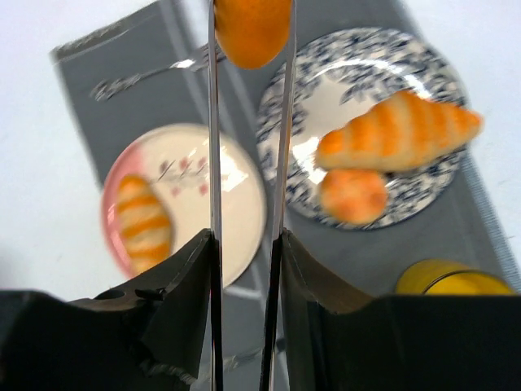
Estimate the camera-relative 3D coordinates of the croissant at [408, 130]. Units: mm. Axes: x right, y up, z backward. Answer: 131, 62, -281
